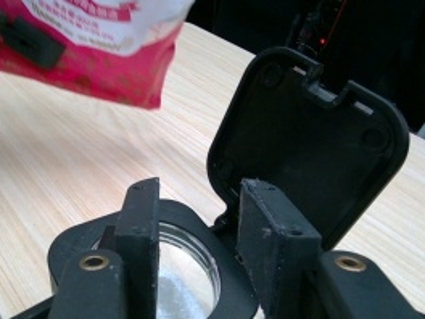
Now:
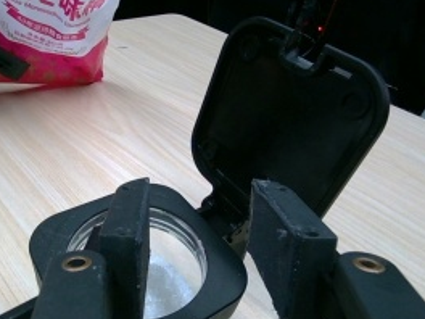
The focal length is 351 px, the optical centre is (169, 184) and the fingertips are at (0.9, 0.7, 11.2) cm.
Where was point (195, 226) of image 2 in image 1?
[208, 244]
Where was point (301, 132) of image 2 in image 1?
[320, 161]
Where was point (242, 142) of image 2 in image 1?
[258, 165]
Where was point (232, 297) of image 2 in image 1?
[244, 318]
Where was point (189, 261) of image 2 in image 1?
[199, 277]
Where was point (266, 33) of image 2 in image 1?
[289, 63]
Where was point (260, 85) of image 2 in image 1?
[281, 112]
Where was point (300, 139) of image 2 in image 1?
[318, 167]
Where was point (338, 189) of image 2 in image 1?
[355, 218]
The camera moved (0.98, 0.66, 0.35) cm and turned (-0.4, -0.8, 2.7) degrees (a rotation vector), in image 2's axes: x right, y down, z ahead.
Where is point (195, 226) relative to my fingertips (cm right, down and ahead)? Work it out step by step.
In image 1: (208, 244)
Lens distortion: small
Without the rotation = (208, 244) rotated by (0.4, 0.8, -2.7) degrees = (216, 240)
Shift in x = 216 - 195 = 21 px
Pixels from centre = 216 - 169 = 47 px
Depth = (focal length · move right - pixels from centre · move ahead) / shift = (351 · 0.98 - 47 · 0.35) / 21 = (343.98 - 16.45) / 21 = 327.53 / 21 = 15.6 cm
Right of the camera = (x - centre x) · depth / focal length = (195 - 169) · 15.6 / 351 = 1.2 cm
Down from the camera = (y - centre y) · depth / focal length = (226 - 184) · 15.6 / 351 = 1.9 cm
Offset = (right, down, depth) - fingertips = (1.2, 1.9, 15.6) - (0.9, 0.7, 11.2) = (0.3, 1.2, 4.4) cm
Between the fingers? no
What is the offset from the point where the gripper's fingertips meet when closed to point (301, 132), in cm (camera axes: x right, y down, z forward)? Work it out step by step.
In image 1: (320, 161)
Lens distortion: small
Without the rotation = (320, 161) rotated by (0.4, 0.8, -2.7) degrees = (325, 151)
Shift in x = 325 - 301 = 24 px
Pixels from centre = 325 - 169 = 156 px
Depth = (focal length · move right - pixels from centre · move ahead) / shift = (351 · 0.98 - 156 · 0.35) / 24 = (343.98 - 54.6) / 24 = 289.38 / 24 = 12.1 cm
Right of the camera = (x - centre x) · depth / focal length = (301 - 169) · 12.1 / 351 = 4.6 cm
Down from the camera = (y - centre y) · depth / focal length = (132 - 184) · 12.1 / 351 = -1.8 cm
Offset = (right, down, depth) - fingertips = (4.6, -1.8, 12.1) - (0.9, 0.7, 11.2) = (3.7, -2.5, 0.9) cm
Between the fingers? no
